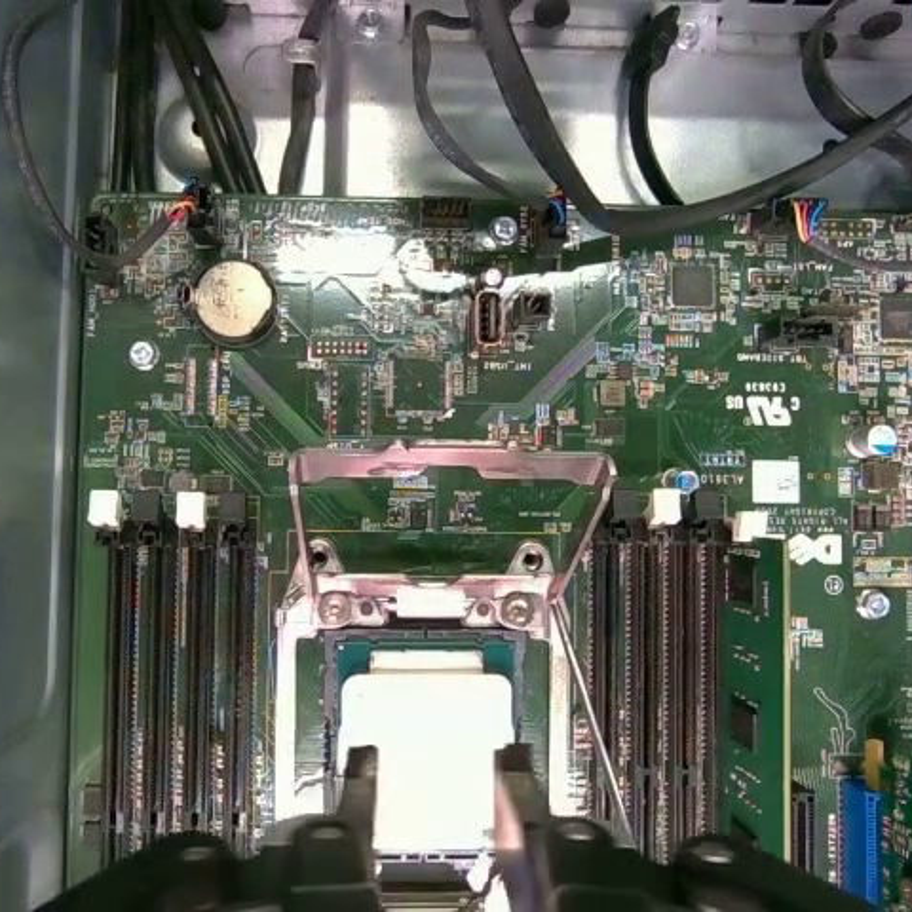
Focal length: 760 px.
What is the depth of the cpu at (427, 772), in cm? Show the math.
Actual size: about 5.2 cm
Edges: (427, 648), (427, 855)
Size in pixels = 855 - 648 = 207 px
Distance = focal length * actual size / size in pixels = 760 * 5.2 / 207 = 19.1 cm
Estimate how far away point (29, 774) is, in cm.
17.5
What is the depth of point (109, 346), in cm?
19.8
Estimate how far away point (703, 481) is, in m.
0.202
